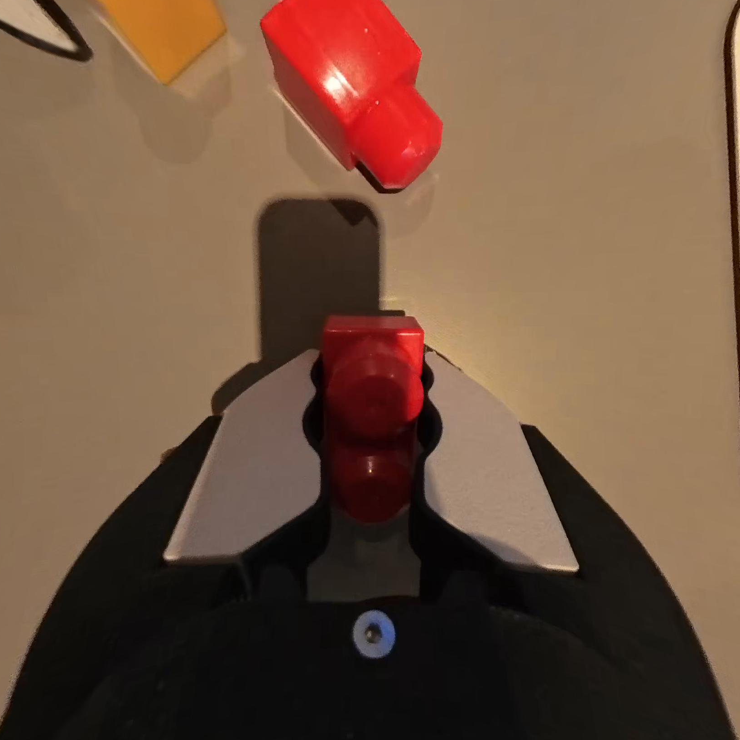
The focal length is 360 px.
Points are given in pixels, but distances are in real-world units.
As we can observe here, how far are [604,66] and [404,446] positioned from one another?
162mm

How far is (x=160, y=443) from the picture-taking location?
0.487 ft

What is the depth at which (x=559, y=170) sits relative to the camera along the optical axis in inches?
5.66

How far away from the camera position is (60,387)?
146 mm

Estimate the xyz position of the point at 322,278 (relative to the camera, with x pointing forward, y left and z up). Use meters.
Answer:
(0.145, 0.019, 0.036)

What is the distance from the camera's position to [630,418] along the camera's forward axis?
15.1cm

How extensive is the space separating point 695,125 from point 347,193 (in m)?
0.137

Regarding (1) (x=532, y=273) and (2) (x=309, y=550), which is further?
(1) (x=532, y=273)

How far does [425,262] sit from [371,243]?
23mm

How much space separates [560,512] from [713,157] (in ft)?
0.538

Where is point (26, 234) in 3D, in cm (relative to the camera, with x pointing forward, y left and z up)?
(14.2, 13.2, 5.2)

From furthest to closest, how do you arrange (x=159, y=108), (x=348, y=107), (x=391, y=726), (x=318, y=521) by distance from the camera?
(x=159, y=108) → (x=348, y=107) → (x=318, y=521) → (x=391, y=726)

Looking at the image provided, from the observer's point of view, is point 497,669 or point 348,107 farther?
point 348,107

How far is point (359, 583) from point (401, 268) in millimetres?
133

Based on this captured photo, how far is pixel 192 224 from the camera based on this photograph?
143mm

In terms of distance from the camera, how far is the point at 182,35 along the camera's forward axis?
128 mm

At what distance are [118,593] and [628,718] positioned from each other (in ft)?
0.235

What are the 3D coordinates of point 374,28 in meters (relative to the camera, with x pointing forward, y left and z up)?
(0.109, -0.001, 0.100)

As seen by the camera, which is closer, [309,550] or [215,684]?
[215,684]

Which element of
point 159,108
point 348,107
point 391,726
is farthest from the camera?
point 159,108

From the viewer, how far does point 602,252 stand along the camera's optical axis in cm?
14.6

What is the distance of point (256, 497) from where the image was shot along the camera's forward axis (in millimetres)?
72

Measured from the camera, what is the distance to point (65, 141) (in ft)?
0.457
